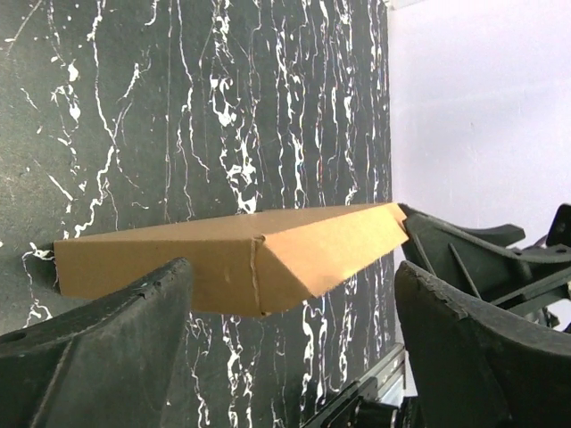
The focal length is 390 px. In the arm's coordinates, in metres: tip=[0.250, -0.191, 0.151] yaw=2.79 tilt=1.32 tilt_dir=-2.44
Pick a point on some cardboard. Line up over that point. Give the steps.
Cardboard: at (271, 258)
Spot straight below the gripper: (291, 263)
Gap right in the image: about -0.009 m
Gap up in the image: about 0.002 m
Image right, in the arm's axes = (cos(yaw), sin(yaw)) = (cos(2.79), sin(2.79)) = (-0.939, 0.344)
Image up, in the arm's axes = (-sin(yaw), cos(yaw)) = (-0.344, -0.939)
Move = gap right * image right + gap up * image up = -0.009 * (-0.939, 0.344) + 0.002 * (-0.344, -0.939) = (0.008, -0.005) m
Target = tip + move = (0.250, -0.191) + (0.008, -0.005) = (0.258, -0.196) m
Distance to move = sqrt(0.008^2 + (-0.005)^2) = 0.009 m
Lined up before moving (within 0.02 m)? 0.009 < 0.02, so yes
